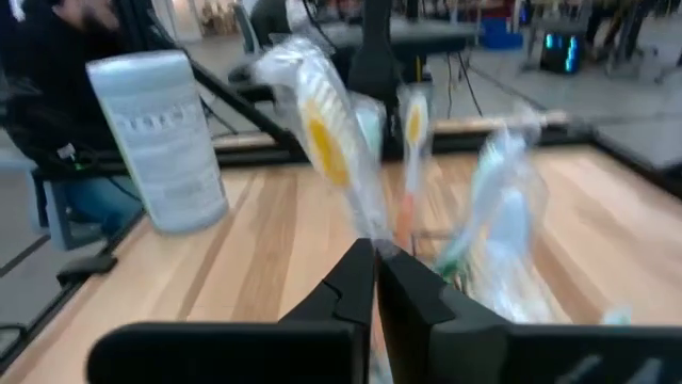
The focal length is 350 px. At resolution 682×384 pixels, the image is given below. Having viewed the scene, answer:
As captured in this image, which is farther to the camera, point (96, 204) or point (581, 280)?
point (96, 204)

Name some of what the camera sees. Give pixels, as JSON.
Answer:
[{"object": "brush tops", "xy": [321, 140]}]

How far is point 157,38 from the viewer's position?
52.2 cm

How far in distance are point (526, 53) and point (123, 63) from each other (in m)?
6.151

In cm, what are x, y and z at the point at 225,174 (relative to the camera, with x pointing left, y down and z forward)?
(20.6, -3.5, 61.3)

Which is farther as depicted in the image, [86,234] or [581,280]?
[86,234]

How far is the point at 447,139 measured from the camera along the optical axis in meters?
0.640

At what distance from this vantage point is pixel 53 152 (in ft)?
2.079

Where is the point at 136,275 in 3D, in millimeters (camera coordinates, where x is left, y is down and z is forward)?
(237, 95, 398)

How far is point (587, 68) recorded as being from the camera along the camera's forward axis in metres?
4.364

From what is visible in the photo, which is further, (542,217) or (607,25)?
(607,25)

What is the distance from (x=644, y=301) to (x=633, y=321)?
0.106ft

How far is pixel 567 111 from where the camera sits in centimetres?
318.3

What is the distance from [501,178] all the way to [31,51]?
2.684 ft

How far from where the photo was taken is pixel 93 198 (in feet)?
3.197

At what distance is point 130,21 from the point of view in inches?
19.86

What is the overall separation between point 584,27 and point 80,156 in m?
5.296

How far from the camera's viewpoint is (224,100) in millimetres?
578
